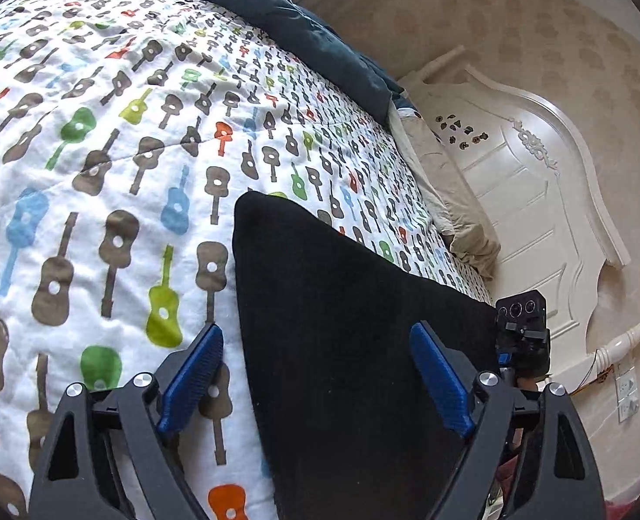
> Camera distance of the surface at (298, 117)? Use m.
0.310 meters.
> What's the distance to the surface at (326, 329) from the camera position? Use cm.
It's roughly 14.4 centimeters from the lens.
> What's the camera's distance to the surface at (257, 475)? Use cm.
The surface at (257, 475) sits about 9.0 centimeters away.
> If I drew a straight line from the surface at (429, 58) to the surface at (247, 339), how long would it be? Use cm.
About 168.2 centimeters apart.
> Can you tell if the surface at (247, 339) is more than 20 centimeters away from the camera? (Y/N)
N
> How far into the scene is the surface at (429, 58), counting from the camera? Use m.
Somewhere near 1.116 meters.
